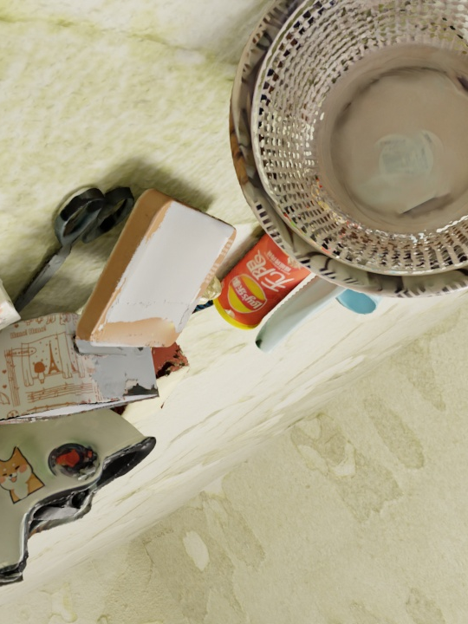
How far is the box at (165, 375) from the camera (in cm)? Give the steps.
Endpoints: (179, 345), (129, 421)
Real span ≈ 11.7 cm
Span in the image = √((179 − 129)² + (421 − 345)²) = 91 px
Focal length ≈ 800 px
Distance from the camera = focal length × real span / span in the image = 800 × 11.7 / 91 = 102.9 cm
